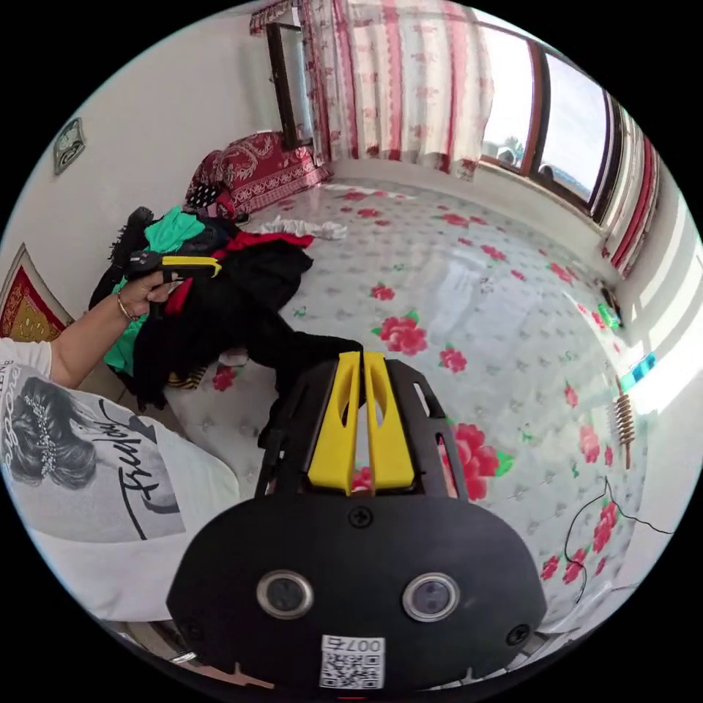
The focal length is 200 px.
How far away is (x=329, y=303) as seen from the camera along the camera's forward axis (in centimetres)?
81.2

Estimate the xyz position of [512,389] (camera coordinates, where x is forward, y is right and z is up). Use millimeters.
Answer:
(587, 569, -115)

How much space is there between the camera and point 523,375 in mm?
612

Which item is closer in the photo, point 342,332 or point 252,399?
point 252,399

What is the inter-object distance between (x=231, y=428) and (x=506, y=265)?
1.59 m

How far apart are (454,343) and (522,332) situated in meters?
0.38

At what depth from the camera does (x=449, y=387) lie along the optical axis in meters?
0.61

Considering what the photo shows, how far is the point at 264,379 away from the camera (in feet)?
2.10

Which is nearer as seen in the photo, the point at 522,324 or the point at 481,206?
the point at 522,324

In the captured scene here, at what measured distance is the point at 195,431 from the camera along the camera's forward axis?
1.789ft

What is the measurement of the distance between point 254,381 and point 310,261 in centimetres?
64.0

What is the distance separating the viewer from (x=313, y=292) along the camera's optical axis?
852 mm

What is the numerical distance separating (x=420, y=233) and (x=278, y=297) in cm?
98.0

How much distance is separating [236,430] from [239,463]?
10.3 cm

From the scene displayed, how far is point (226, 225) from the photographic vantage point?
91.6 cm

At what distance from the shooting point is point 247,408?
587mm

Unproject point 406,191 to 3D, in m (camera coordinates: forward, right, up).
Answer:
(1.572, 0.527, 1.609)

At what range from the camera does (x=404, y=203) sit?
141.6cm

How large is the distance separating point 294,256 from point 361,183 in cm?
164.9

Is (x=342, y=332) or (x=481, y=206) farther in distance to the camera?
(x=481, y=206)

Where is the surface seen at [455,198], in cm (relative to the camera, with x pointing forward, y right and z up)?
(146.8, 98.9, 151.5)

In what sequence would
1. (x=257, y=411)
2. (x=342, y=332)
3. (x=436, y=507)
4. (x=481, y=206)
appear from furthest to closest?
(x=481, y=206) → (x=342, y=332) → (x=257, y=411) → (x=436, y=507)

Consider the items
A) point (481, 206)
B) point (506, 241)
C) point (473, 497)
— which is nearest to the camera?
point (473, 497)
